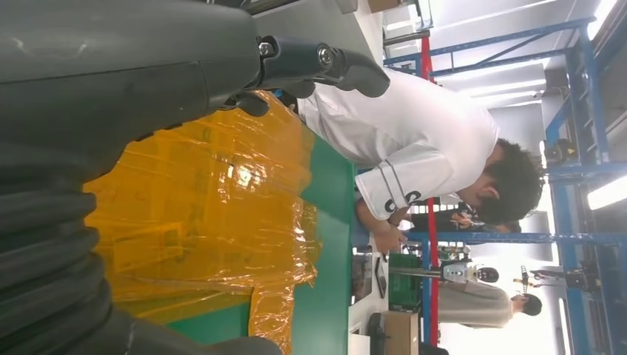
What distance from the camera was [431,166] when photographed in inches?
31.18

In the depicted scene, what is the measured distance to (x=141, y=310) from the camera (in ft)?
0.95
